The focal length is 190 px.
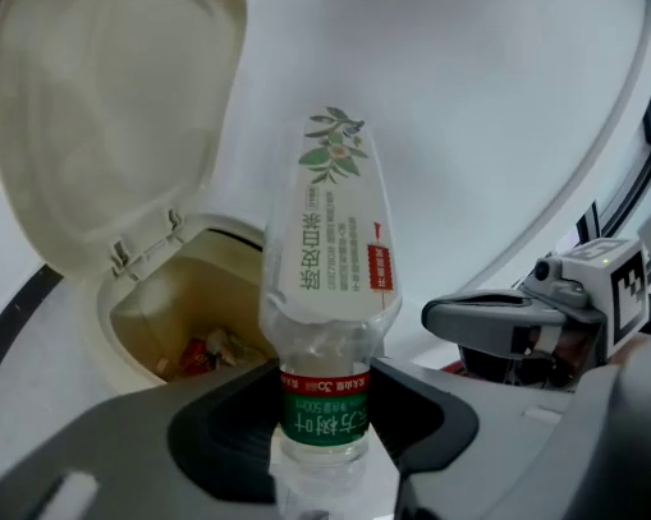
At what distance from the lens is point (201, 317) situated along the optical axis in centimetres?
30.6

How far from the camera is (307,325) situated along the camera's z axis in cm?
7.3

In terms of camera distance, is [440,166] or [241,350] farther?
[241,350]

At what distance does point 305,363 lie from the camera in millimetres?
71

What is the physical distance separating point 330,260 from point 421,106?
27.8 cm

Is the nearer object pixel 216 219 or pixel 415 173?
pixel 216 219

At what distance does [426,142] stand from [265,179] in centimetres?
24.6

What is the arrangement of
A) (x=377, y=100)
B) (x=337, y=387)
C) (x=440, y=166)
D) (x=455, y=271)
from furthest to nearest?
(x=455, y=271) > (x=440, y=166) > (x=377, y=100) > (x=337, y=387)

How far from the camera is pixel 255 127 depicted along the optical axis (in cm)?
23.5

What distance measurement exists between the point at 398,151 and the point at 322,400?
299mm

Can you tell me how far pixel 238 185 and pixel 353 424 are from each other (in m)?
0.33

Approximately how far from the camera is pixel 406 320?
0.46 m

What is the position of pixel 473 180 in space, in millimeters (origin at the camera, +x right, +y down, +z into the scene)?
(240, -130, 258)

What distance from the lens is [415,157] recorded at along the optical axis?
252 mm

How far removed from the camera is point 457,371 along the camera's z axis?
0.40 m

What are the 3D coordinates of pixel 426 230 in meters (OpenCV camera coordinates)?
(0.179, -0.053, 0.319)

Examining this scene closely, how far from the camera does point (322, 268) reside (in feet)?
0.26

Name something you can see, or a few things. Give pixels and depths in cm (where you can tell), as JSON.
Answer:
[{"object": "bottle", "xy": [329, 237]}, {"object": "bin", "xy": [203, 353], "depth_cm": 28.7}]
